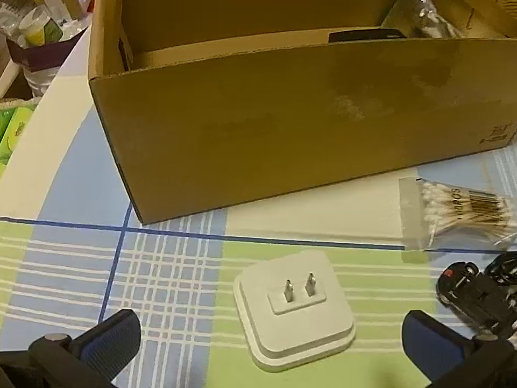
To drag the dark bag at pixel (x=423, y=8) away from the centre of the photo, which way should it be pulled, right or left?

right

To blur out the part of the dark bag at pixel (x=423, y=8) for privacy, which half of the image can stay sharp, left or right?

left

